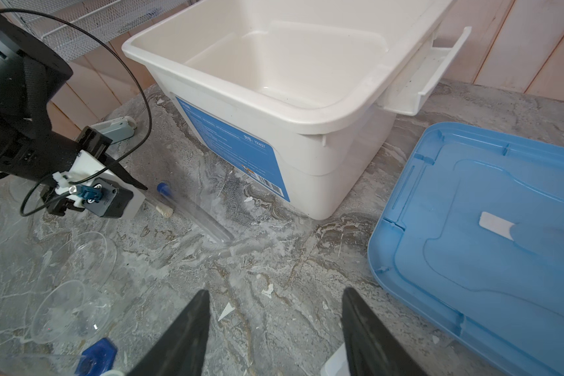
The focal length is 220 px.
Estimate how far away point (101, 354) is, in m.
0.231
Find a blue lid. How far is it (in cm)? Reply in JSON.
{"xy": [486, 250], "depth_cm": 21.8}
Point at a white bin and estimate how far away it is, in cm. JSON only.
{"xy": [276, 64], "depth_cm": 42.0}
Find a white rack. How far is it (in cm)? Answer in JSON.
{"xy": [107, 8], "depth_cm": 45.6}
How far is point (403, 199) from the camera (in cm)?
26.3
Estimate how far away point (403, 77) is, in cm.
16.5
